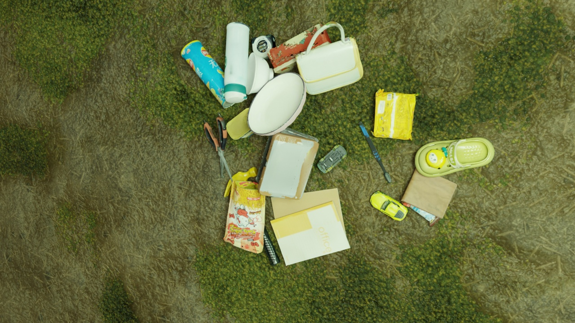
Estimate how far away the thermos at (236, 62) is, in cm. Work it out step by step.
Edges: (237, 22), (234, 103)
True size across the line of sight ≈ 23.1 cm
Apparent size = √((237 − 234)² + (103 − 22)²) = 81 px
Focal length ≈ 410 px
Distance = focal length × true size / apparent size = 410 × 23.1 / 81 = 116.9 cm
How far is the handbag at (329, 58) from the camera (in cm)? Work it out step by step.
Edges: (324, 24), (344, 86)
True size across the line of sight ≈ 16.7 cm
Apparent size = √((344 − 324)² + (86 − 24)²) = 65 px
Distance = focal length × true size / apparent size = 410 × 16.7 / 65 = 105.3 cm
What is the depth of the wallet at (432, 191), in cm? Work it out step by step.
Edges: (409, 182), (450, 200)
True size across the line of sight ≈ 12.0 cm
Apparent size = √((450 − 409)² + (200 − 182)²) = 45 px
Distance = focal length × true size / apparent size = 410 × 12.0 / 45 = 109.3 cm
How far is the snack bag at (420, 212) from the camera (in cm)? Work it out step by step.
Edges: (401, 202), (436, 222)
True size across the line of sight ≈ 10.7 cm
Apparent size = √((436 − 401)² + (222 − 202)²) = 40 px
Distance = focal length × true size / apparent size = 410 × 10.7 / 40 = 109.7 cm
